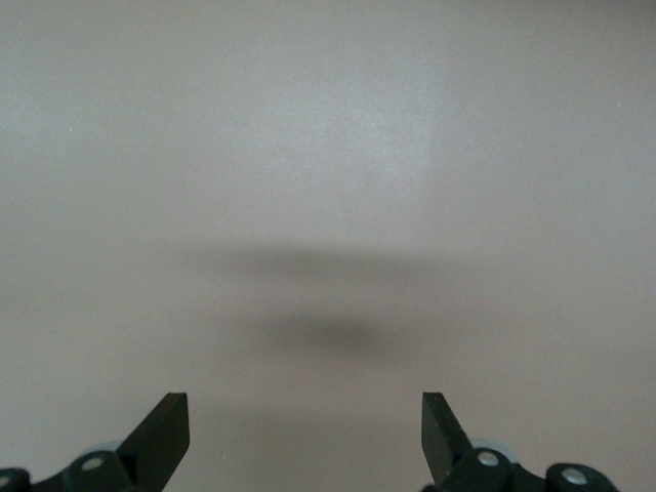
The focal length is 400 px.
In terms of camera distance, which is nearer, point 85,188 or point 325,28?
point 325,28

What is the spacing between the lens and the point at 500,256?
1.394ft

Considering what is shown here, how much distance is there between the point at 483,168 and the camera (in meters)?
0.413

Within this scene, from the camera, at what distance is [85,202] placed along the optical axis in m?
0.434

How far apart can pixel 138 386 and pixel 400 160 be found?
394 millimetres

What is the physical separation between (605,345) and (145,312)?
1.691 ft

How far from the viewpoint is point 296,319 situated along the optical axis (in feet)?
1.455

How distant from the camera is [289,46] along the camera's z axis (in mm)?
403

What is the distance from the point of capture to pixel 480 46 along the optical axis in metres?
0.396

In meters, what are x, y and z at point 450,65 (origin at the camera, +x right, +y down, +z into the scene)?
(0.121, -0.188, 0.399)

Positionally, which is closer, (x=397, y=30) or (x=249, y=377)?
(x=397, y=30)

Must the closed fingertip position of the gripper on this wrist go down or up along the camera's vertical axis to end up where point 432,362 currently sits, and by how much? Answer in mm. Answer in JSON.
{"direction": "down", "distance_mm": 63}

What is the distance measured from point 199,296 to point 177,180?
0.424 ft

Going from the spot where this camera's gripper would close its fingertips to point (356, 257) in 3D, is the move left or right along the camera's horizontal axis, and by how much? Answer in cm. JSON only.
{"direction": "right", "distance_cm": 3.7}

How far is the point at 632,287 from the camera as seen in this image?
424 millimetres

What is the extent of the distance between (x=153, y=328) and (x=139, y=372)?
0.188 ft

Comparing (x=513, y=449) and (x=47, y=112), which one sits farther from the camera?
(x=513, y=449)

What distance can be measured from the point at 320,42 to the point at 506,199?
25.2cm

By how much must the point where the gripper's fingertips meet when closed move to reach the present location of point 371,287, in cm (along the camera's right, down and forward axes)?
(5.4, -2.2, 27.1)

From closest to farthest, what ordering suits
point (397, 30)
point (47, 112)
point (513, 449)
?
point (397, 30), point (47, 112), point (513, 449)

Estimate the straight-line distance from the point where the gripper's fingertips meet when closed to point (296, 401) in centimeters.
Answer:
31.5

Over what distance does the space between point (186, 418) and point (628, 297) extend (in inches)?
18.42

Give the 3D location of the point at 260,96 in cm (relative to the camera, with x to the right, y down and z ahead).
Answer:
(-7.3, -16.0, 41.1)

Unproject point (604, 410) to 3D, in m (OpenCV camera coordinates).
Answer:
(0.308, 0.181, 0.445)

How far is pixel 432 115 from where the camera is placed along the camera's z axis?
0.407 m

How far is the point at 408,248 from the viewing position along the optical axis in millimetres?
428

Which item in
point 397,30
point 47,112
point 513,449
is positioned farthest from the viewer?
point 513,449
